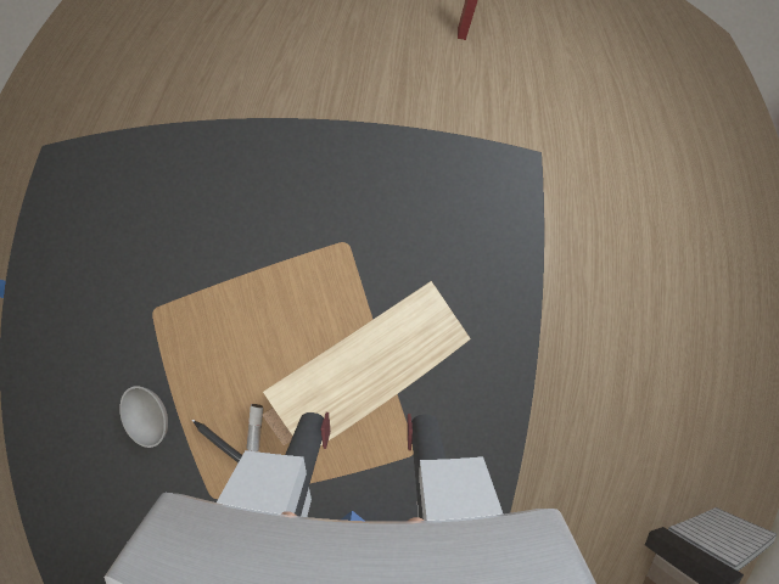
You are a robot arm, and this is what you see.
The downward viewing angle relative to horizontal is 83 degrees.
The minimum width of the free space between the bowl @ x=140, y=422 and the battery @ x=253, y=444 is 12.7 cm.
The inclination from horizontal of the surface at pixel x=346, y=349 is 10 degrees.
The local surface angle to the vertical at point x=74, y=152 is 90 degrees.
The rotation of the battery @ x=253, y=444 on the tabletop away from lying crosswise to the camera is 81 degrees.
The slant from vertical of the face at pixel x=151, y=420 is 89 degrees.
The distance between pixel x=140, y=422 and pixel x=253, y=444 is 20.8 cm.
